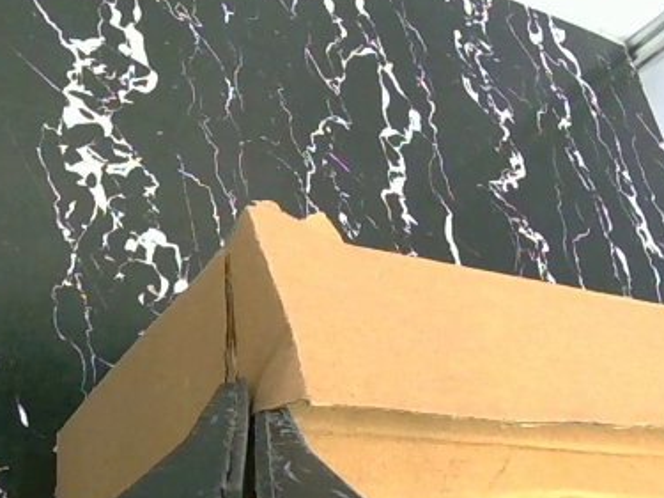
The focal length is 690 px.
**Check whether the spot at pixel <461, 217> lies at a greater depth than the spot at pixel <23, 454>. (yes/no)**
yes

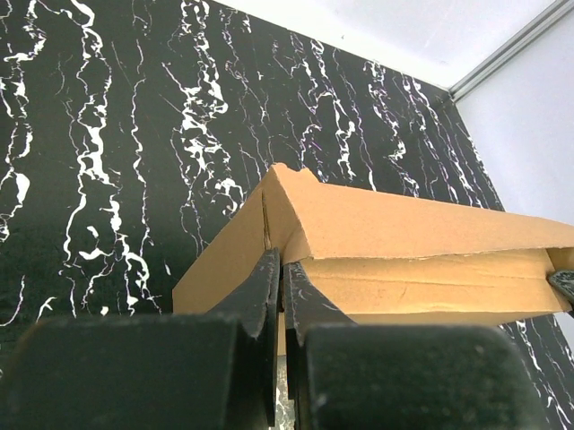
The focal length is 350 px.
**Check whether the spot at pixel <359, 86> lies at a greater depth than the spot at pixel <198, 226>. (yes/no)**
yes

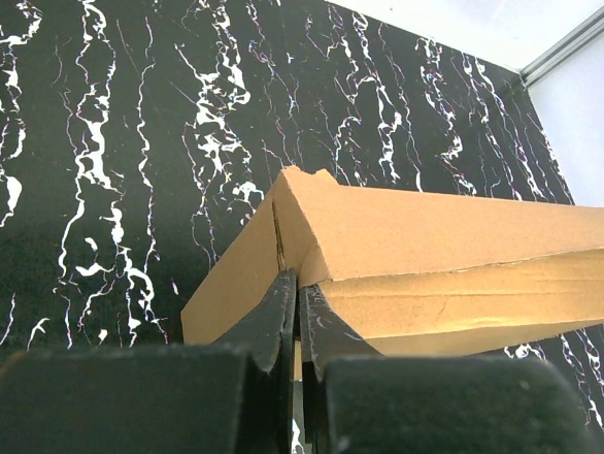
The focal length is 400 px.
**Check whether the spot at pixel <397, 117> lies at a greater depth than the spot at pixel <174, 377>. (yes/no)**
yes

